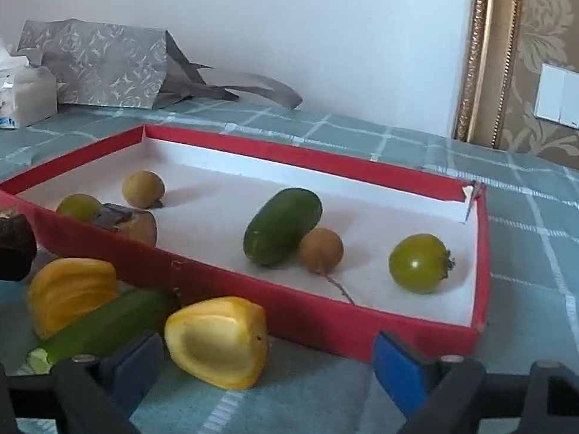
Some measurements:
Measure the width of the cucumber from the image. (in meters) Roughly is fine. 0.03m wide.
Estimate the distance from the camera to the cucumber. (in meters) Roughly is fine. 0.26m, roughly.
